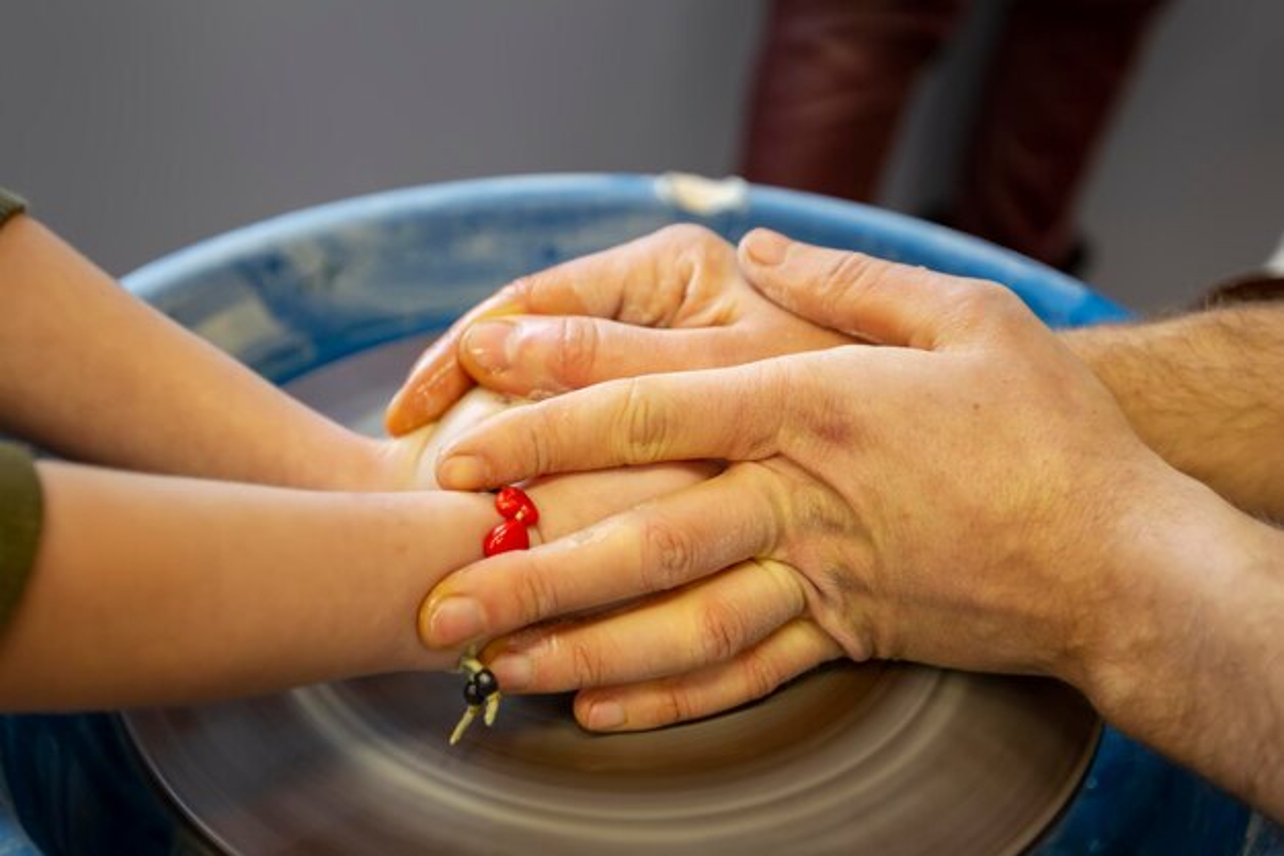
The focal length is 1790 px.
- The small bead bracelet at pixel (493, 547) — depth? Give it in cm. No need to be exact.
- about 41 centimeters
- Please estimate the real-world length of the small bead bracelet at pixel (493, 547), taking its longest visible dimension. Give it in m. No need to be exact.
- about 0.06 meters
